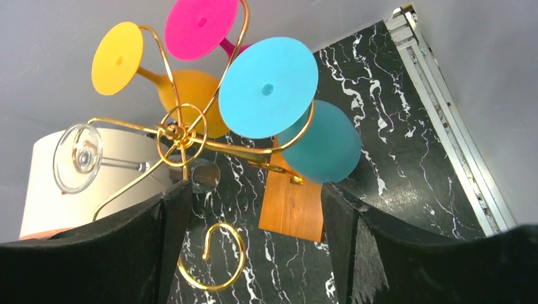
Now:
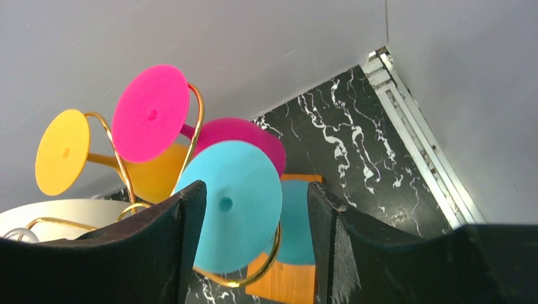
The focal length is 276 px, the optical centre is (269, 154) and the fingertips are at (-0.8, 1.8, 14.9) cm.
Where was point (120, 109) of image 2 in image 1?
[173, 17]
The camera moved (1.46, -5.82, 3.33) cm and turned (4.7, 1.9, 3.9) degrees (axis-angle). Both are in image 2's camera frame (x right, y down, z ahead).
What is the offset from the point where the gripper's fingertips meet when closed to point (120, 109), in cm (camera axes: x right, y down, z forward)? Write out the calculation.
Same point in image 1: (173, 17)
Lens distortion: small
Without the rotation = (173, 17) rotated by (-4.7, -1.9, -3.9) degrees = (158, 50)
Disparity in y = 50 - 109 = -59 px
Pixels from centre = 50 - 154 = -104 px
Depth = (focal length * move down - pixels from centre * move ahead) / disparity = (276 * (-5.82) - (-104) * 3.33) / (-59) = (-1606.32 - (-346.32)) / (-59) = -1260 / (-59) = 21.4 cm
Right of the camera = (x - centre x) * depth / focal length = (120 - 269) * 21.4 / 276 = -11.6 cm
Down from the camera = (y - centre y) * depth / focal length = (109 - 154) * 21.4 / 276 = -3.5 cm
Offset = (right, down, depth) - fingertips = (-11.6, -3.5, 21.4) - (-0.8, 1.8, 14.9) = (-10.8, -5.3, 6.5) cm
Between the fingers? no
